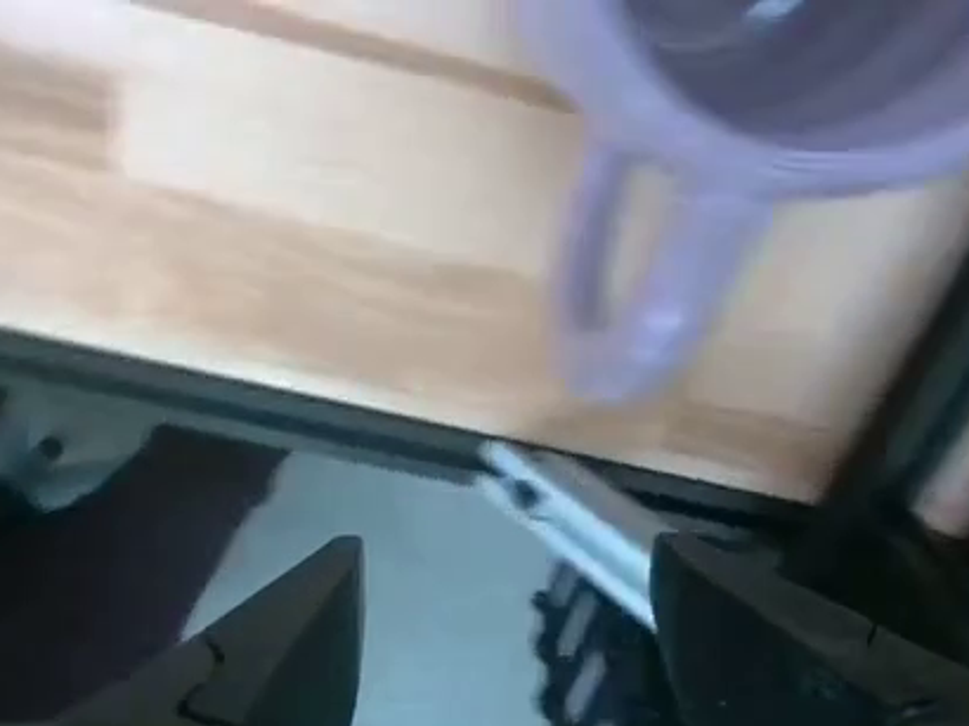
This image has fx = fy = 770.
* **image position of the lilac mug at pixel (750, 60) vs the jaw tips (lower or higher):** higher
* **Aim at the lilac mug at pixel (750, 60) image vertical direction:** up
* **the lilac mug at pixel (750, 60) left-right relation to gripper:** right
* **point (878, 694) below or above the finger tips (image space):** below
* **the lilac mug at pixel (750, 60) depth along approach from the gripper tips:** 10.3 cm
